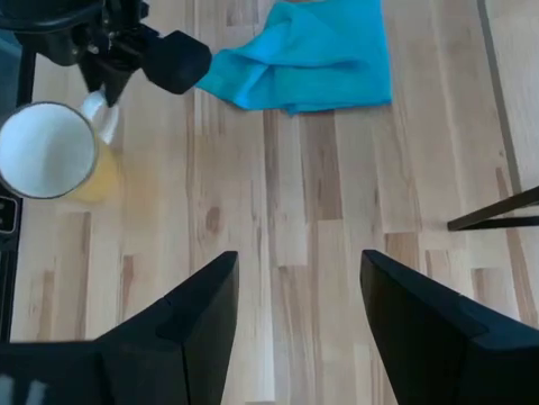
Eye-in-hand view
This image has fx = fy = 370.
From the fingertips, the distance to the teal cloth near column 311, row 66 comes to 38.6 centimetres.
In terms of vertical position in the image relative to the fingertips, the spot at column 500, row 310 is further down.
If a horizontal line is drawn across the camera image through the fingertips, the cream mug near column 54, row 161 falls above it.
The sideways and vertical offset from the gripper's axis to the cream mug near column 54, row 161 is 22.4 centimetres to the left and 3.1 centimetres down.
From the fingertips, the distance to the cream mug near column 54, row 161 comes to 33.8 centimetres.
